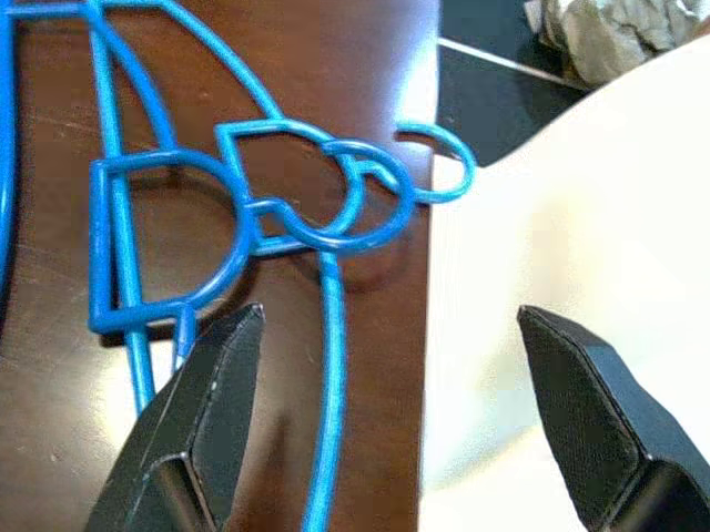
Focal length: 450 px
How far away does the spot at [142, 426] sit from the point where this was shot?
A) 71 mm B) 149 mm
A
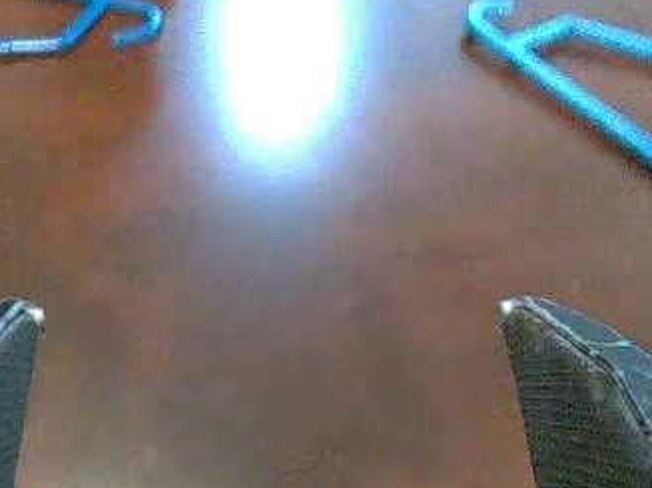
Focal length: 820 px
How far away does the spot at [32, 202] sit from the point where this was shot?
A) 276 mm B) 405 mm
A
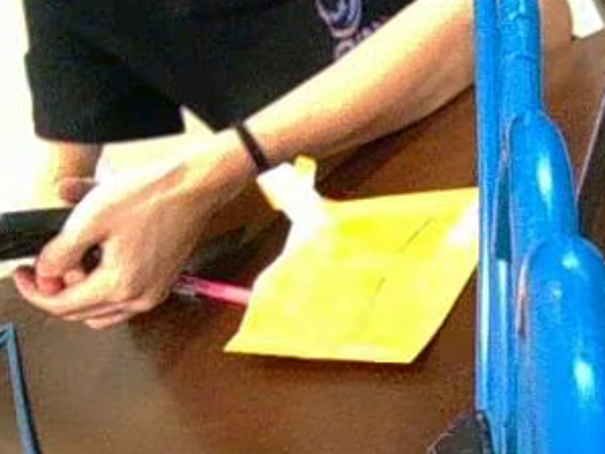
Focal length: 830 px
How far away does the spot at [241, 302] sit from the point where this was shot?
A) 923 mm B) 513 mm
B
